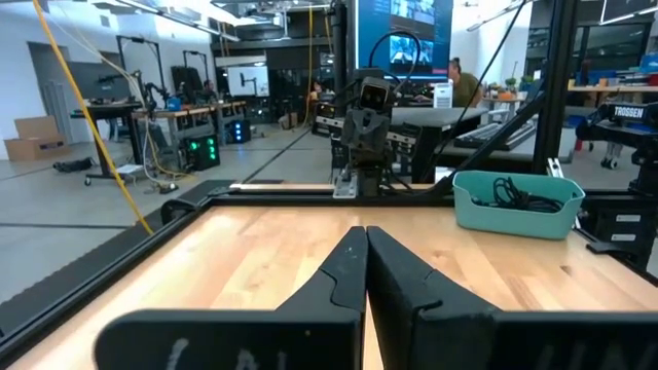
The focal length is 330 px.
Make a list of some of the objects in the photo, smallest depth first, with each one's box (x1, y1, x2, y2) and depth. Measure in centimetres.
- black coiled cable: [486, 177, 563, 213]; 61.8 cm
- teal plastic bin: [453, 171, 585, 239]; 68.1 cm
- black keyboard: [454, 123, 536, 151]; 97.0 cm
- large display screen: [355, 0, 453, 80]; 126.9 cm
- black computer tower: [181, 134, 220, 171]; 476.1 cm
- green potted plant: [486, 82, 500, 97]; 505.3 cm
- cardboard box: [4, 116, 70, 161]; 534.6 cm
- white monitor: [227, 66, 269, 97]; 568.6 cm
- cardboard box: [279, 112, 298, 130]; 609.3 cm
- black computer tower: [225, 120, 251, 144]; 610.2 cm

